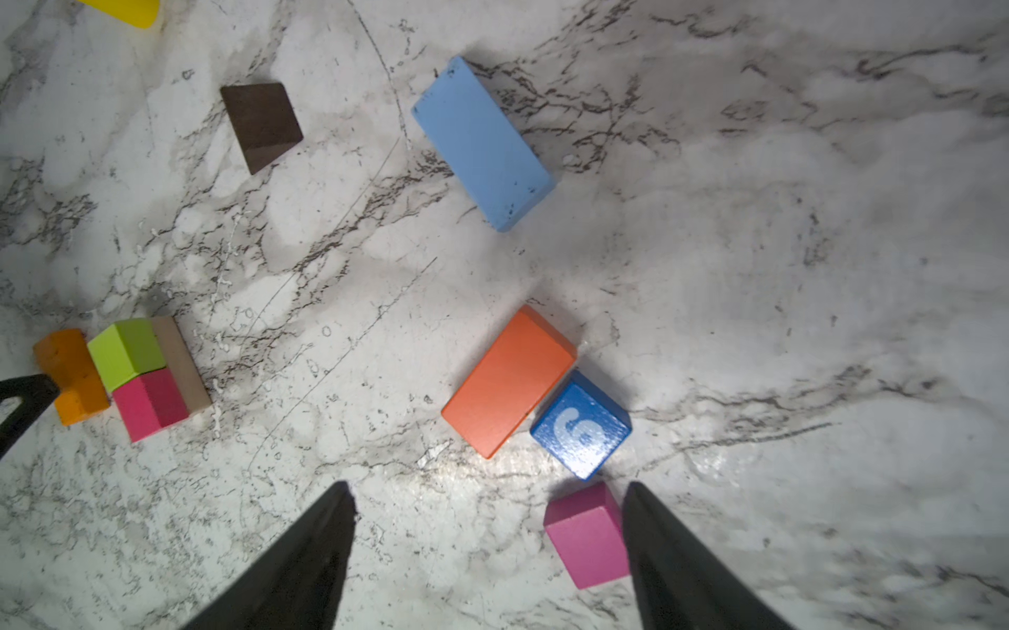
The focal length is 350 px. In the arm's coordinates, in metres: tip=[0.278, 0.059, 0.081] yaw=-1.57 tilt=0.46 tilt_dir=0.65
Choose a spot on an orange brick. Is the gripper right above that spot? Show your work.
Orange brick: at (527, 361)
Where the gripper would land: (525, 416)
Offset right in the picture ≈ 0.000 m
Offset up in the picture ≈ 0.023 m
Picture right, in the arm's axes = (cos(yaw), sin(yaw)) = (cos(-1.57), sin(-1.57)) = (0.001, -1.000)
Picture up, in the arm's axes = (-sin(yaw), cos(yaw)) = (1.000, 0.001)
Move = offset right · picture right + offset up · picture up = 0.000 · (0.001, -1.000) + 0.023 · (1.000, 0.001) = (0.023, 0.000) m
Target = tip + move = (0.278, 0.059) + (0.023, 0.000) = (0.301, 0.059) m
Length of the move = √(0.023² + 0.000²) = 0.023 m
Lined up (within 0.02 m)? 0.023 ≥ 0.02, so no
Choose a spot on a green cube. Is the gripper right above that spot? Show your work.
Green cube: at (124, 350)
Where the gripper would land: (525, 416)
Offset right in the picture ≈ -0.219 m
Offset up in the picture ≈ 0.015 m
Picture right, in the arm's axes = (cos(yaw), sin(yaw)) = (cos(-1.57), sin(-1.57)) = (0.001, -1.000)
Picture up, in the arm's axes = (-sin(yaw), cos(yaw)) = (1.000, 0.001)
Move = offset right · picture right + offset up · picture up = -0.219 · (0.001, -1.000) + 0.015 · (1.000, 0.001) = (0.015, 0.219) m
Target = tip + move = (0.278, 0.059) + (0.015, 0.219) = (0.293, 0.278) m
Length of the move = √(0.015² + 0.219²) = 0.220 m
Lined up (within 0.02 m)? 0.220 ≥ 0.02, so no
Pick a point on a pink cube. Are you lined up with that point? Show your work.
Pink cube: at (583, 517)
Where the gripper would land: (525, 416)
Offset right in the picture ≈ 0.025 m
Offset up in the picture ≈ -0.039 m
Picture right, in the arm's axes = (cos(yaw), sin(yaw)) = (cos(-1.57), sin(-1.57)) = (0.001, -1.000)
Picture up, in the arm's axes = (-sin(yaw), cos(yaw)) = (1.000, 0.001)
Move = offset right · picture right + offset up · picture up = 0.025 · (0.001, -1.000) + (-0.039) · (1.000, 0.001) = (-0.039, -0.025) m
Target = tip + move = (0.278, 0.059) + (-0.039, -0.025) = (0.239, 0.034) m
Length of the move = √((-0.039)² + (-0.025)²) = 0.046 m
Lined up (within 0.02 m)? 0.046 ≥ 0.02, so no
